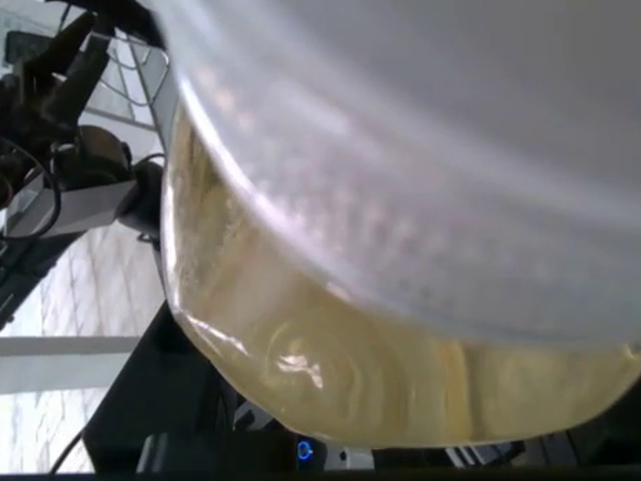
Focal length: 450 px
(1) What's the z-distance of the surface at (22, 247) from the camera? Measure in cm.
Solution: 47.4 cm
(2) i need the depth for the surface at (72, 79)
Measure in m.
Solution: 0.450 m
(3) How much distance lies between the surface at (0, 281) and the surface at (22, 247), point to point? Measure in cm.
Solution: 5.0 cm
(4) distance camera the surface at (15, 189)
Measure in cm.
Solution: 45.4 cm
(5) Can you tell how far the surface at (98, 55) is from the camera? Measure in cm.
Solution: 47.2 cm
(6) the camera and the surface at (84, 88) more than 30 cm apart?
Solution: Yes
